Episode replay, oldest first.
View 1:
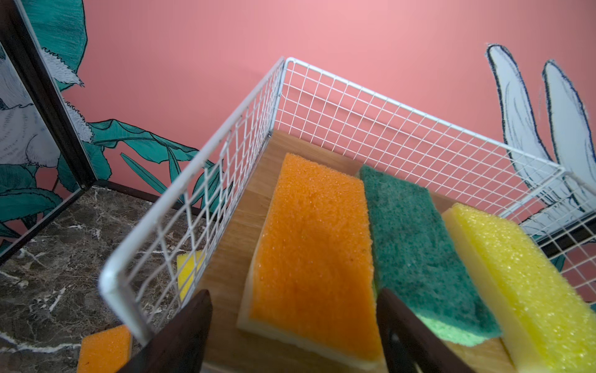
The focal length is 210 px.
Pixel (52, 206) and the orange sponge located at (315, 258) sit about 30.1 inches from each other.
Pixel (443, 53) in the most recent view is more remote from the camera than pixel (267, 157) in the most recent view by 5.9 inches.
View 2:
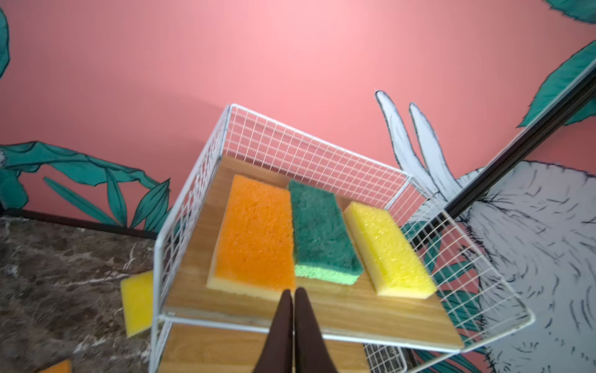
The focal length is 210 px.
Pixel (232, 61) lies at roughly 16.0 inches from the camera.
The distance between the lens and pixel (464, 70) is 18.3 inches.
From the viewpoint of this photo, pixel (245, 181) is 9.2 inches away.
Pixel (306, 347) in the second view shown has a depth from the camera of 2.5 inches.
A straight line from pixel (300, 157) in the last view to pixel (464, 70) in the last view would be 16.2 inches long.
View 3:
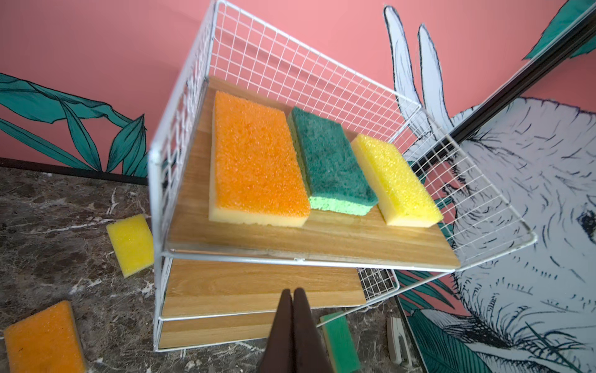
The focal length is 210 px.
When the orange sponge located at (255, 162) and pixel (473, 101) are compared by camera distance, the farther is pixel (473, 101).
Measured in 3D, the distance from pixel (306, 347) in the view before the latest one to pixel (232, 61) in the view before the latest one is 17.7 inches.
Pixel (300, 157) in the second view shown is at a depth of 21.5 inches.
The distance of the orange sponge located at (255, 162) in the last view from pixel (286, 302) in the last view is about 3.8 inches.
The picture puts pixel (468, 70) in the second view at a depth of 18.3 inches.
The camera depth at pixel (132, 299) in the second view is 18.0 inches.
